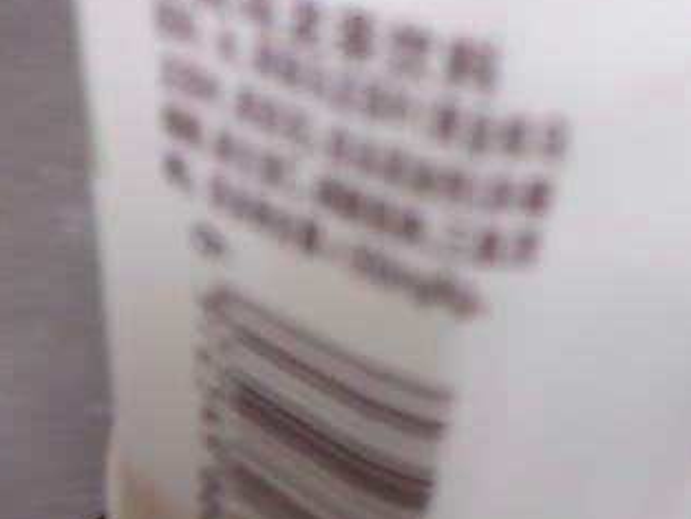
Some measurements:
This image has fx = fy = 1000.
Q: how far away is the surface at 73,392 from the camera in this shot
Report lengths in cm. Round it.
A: 26 cm from the camera.
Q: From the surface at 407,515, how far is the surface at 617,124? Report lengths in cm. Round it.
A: roughly 3 cm
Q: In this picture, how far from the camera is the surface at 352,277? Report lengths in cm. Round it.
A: Close to 5 cm.
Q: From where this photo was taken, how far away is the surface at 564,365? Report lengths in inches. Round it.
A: Around 2 in.
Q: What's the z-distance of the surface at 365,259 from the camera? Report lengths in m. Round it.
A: About 0.05 m from the camera.
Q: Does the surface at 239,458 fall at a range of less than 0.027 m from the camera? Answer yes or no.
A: No.
